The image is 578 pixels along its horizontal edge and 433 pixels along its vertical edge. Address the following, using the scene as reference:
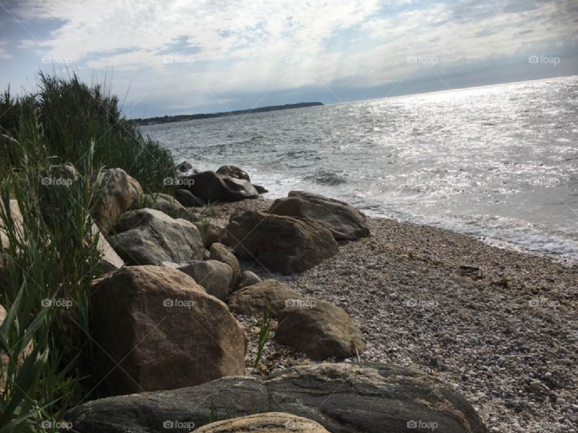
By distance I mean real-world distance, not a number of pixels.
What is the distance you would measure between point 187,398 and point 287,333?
191cm

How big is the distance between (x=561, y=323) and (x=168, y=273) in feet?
14.2

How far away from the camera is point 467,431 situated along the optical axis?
2479 mm

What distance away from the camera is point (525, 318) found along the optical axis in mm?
5123

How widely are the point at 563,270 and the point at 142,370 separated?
6.45 meters

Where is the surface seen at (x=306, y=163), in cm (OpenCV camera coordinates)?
(75, -232, 2000)

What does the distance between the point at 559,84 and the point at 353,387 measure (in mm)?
76569

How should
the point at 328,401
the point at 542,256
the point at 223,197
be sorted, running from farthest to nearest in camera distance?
the point at 223,197 > the point at 542,256 > the point at 328,401

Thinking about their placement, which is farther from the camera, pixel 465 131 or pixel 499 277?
pixel 465 131

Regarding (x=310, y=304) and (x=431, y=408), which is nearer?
(x=431, y=408)

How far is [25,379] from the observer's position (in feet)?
5.79

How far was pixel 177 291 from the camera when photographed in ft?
10.5

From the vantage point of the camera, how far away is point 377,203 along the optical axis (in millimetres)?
12346

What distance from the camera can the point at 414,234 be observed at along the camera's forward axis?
9.00 metres

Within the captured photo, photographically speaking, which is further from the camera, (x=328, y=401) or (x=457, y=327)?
(x=457, y=327)

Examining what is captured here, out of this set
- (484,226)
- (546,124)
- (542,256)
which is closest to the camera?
(542,256)

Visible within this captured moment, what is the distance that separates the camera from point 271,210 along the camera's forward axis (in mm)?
8828

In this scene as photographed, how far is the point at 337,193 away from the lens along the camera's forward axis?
14.1 meters

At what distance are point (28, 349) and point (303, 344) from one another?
7.27 ft

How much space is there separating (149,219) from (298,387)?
335 cm

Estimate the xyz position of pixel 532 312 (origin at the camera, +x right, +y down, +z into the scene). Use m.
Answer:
(2.85, 1.13, 5.31)

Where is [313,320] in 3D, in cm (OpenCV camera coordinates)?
(23, 95, 413)

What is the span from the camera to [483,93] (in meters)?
74.7
